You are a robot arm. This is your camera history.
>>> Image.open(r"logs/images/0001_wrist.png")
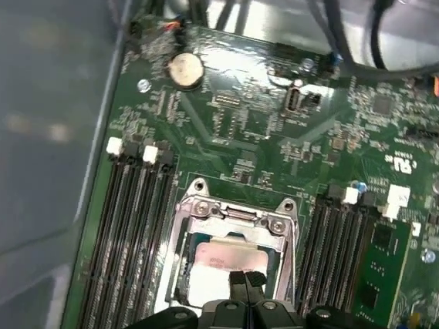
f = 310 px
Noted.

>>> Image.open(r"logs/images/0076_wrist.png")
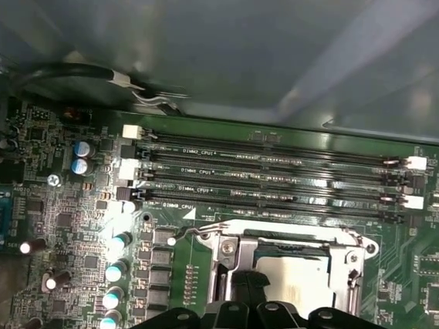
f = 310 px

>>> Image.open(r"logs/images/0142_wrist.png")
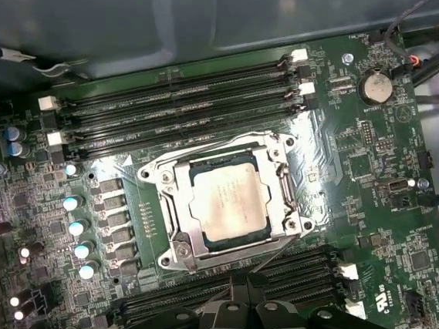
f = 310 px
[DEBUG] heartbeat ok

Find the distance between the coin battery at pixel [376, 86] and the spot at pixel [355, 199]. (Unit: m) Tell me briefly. About 0.076 m.
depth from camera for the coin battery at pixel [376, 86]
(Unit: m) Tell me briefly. Its depth is about 0.199 m.
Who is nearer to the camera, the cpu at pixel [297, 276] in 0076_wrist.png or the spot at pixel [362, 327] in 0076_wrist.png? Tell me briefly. The spot at pixel [362, 327] in 0076_wrist.png is nearer the lens.
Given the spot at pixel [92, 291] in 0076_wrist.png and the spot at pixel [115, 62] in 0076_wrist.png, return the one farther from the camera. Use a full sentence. The spot at pixel [92, 291] in 0076_wrist.png is the more distant one.
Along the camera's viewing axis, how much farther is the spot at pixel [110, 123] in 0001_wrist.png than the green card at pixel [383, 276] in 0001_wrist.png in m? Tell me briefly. by 0.027 m
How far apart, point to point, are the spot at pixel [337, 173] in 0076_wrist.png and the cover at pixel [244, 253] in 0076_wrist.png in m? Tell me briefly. The distance is about 0.068 m.
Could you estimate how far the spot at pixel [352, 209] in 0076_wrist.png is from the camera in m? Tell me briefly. Depth: 0.169 m.
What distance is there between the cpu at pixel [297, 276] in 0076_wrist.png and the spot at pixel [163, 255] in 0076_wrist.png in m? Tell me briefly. Estimated: 0.071 m.
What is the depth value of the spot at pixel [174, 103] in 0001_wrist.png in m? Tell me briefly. It's roughly 0.188 m from the lens.
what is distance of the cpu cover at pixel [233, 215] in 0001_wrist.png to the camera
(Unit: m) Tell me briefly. Estimated at 0.181 m.
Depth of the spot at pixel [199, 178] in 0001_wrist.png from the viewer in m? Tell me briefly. Depth: 0.186 m.
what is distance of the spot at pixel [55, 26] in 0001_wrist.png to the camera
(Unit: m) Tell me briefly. Somewhere near 0.122 m.
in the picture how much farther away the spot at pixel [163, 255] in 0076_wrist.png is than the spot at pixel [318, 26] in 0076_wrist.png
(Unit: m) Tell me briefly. My estimate is 0.084 m.
